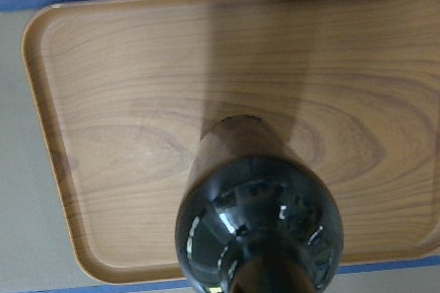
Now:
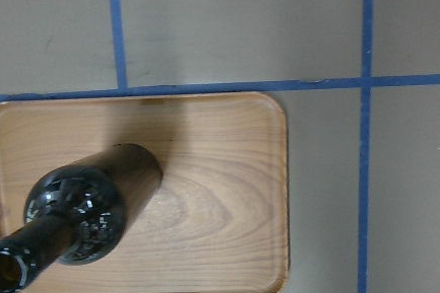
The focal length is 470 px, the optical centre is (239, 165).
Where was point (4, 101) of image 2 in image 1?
[56, 4]
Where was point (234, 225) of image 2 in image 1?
[386, 164]
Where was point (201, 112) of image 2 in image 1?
[352, 5]
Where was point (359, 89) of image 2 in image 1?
out of view
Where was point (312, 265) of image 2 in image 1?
out of view
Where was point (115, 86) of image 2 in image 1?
out of view
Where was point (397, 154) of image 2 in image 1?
out of view
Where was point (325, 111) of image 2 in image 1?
out of view
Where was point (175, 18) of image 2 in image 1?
out of view
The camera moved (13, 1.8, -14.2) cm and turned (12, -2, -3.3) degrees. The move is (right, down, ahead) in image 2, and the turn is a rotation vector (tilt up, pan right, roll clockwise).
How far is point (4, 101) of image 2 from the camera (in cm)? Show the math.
Same point in image 1: (56, 4)
Lens distortion: small
With the camera's turn undone = (56, 4) rotated by (-12, 2, 3.3) degrees = (89, 100)
Shift in x = 89 - 4 = 85 px
Pixels from centre = 89 - 239 = -150 px
Depth = (focal length * move right - pixels from centre * move ahead) / shift = (470 * 13 - (-150) * (-14.2)) / 85 = (6110 - 2130) / 85 = 3980 / 85 = 46.8 cm
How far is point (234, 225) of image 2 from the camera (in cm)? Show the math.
Same point in image 1: (386, 164)
Lens distortion: small
With the camera's turn undone = (386, 164) rotated by (-12, 2, 3.3) degrees = (405, 274)
Shift in x = 405 - 234 = 171 px
Pixels from centre = 405 - 239 = 166 px
Depth = (focal length * move right - pixels from centre * move ahead) / shift = (470 * 13 - 166 * (-14.2)) / 171 = (6110 - (-2357.2)) / 171 = 8467.2 / 171 = 49.5 cm
